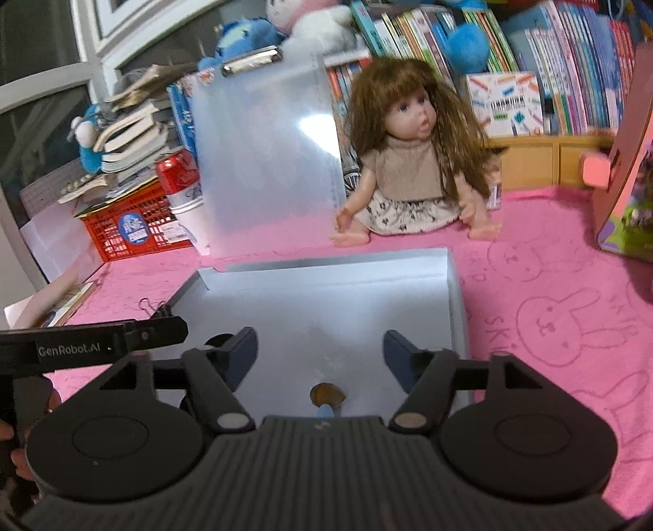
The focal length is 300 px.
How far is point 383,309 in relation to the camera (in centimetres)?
27.0

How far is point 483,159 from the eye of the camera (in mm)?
337

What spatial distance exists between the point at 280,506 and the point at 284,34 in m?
0.628

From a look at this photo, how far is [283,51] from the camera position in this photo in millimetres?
384

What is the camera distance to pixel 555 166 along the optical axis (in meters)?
0.352

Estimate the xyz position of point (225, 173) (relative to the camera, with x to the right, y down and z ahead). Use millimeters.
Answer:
(-151, -135, 445)

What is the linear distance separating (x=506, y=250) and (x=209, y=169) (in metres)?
0.435

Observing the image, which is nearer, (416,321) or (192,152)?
(416,321)

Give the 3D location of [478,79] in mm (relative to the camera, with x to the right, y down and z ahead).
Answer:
(223, -257, 337)

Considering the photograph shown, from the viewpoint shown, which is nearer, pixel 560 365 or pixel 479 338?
pixel 560 365

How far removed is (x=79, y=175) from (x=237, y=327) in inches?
27.77

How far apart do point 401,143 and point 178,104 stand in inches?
14.89

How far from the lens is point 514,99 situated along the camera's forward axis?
0.335 m

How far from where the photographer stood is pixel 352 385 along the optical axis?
0.210 meters

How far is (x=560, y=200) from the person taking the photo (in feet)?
1.148

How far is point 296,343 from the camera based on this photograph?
26.2cm

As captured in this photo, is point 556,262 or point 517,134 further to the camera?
point 517,134
